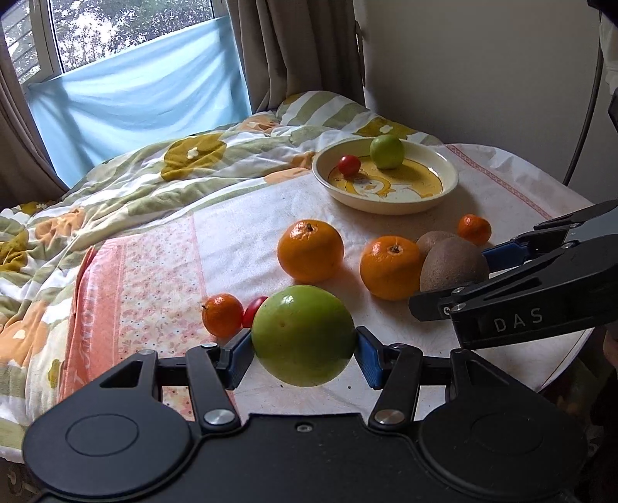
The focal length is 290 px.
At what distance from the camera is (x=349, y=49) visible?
3.741 feet

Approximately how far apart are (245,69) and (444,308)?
1.378 metres

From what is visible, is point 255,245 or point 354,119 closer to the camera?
point 255,245

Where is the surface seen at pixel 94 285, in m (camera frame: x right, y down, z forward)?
(-0.271, 0.021, 0.300)

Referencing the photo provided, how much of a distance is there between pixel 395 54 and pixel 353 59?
0.878 feet

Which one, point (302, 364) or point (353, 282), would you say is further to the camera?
point (353, 282)

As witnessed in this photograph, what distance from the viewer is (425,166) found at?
0.392 meters

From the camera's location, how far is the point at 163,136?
1.269 m

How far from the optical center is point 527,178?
33.8 cm

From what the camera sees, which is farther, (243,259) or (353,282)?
(243,259)

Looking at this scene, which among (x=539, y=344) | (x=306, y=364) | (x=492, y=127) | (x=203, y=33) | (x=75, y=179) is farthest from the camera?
(x=75, y=179)

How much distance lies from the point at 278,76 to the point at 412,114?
62.5cm

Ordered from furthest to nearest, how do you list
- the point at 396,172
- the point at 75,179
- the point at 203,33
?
the point at 75,179 → the point at 203,33 → the point at 396,172

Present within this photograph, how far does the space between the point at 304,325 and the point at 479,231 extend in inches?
9.49

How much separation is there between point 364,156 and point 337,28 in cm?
121.4

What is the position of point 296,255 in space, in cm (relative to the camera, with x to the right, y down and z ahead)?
(-0.7, -1.1, 24.6)

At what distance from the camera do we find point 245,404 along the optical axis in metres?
0.195

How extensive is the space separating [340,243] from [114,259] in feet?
0.995

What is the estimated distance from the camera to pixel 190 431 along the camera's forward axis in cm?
5.4

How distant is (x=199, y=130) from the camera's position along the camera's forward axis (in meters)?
1.335

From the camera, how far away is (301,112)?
42.90 inches

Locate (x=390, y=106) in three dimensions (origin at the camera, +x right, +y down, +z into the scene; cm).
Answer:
(42.4, -80.0, 121.5)

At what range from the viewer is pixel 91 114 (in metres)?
1.011
